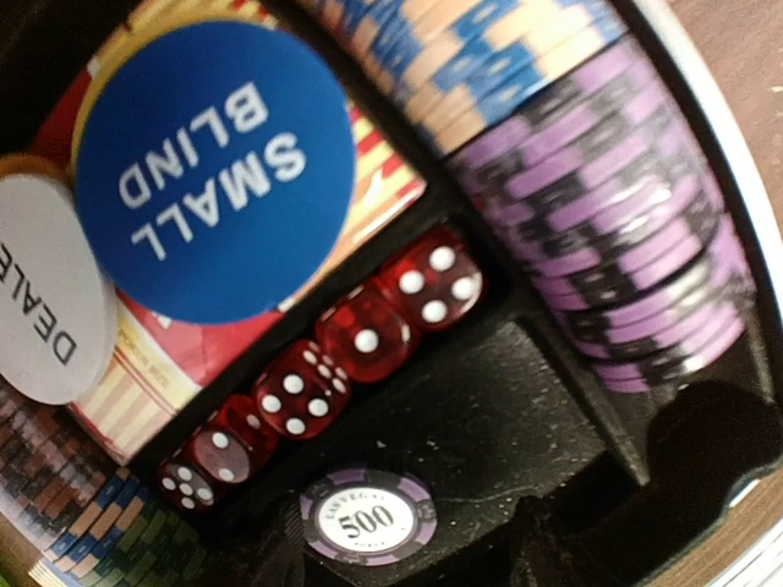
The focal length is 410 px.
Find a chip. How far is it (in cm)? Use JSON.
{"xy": [368, 516], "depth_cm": 10.2}
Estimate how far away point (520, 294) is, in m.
0.077
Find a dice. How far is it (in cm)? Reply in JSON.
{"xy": [302, 391], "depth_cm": 8.0}
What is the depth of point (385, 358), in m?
0.078
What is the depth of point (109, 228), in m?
0.055
